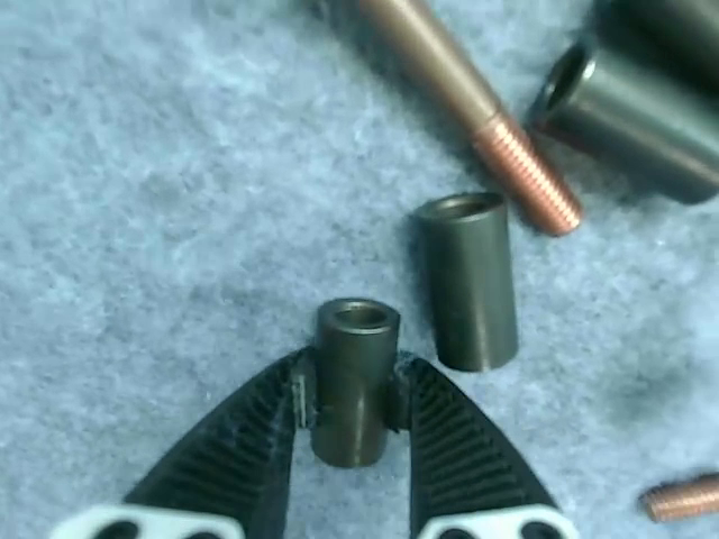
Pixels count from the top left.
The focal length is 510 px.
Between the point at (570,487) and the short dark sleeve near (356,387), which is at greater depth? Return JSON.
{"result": "point at (570,487)"}
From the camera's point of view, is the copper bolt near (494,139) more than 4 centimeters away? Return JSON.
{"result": true}
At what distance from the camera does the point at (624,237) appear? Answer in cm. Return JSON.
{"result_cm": 10.7}
